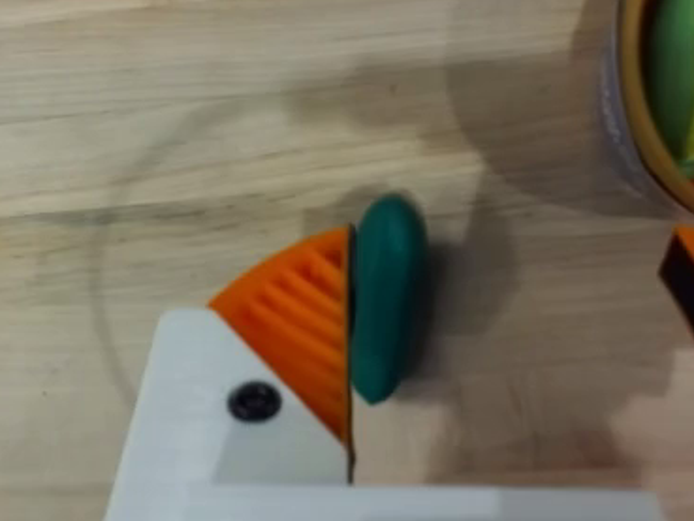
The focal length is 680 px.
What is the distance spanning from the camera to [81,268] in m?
0.337

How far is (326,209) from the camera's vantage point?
32.1cm

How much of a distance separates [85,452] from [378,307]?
17.8 centimetres

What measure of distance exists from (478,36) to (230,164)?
128mm

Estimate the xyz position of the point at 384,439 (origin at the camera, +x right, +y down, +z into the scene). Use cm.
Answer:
(1.8, 8.4, 32.6)

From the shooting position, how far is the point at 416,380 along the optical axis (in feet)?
1.057

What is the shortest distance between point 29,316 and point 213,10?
17.7 cm

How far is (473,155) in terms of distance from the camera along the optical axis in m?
0.311

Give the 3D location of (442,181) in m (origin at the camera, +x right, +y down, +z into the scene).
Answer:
(0.044, -0.036, 0.314)

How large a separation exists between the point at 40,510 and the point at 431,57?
0.974ft

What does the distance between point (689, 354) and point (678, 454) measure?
0.045 meters

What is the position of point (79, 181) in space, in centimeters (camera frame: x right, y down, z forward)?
(-13.1, -3.9, 33.4)

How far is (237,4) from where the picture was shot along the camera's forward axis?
316mm

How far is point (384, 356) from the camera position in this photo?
11.23 inches

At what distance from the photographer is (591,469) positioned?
0.316m

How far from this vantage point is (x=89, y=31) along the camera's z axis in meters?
0.325

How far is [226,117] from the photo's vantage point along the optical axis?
1.058ft

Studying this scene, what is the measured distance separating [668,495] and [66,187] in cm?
31.8
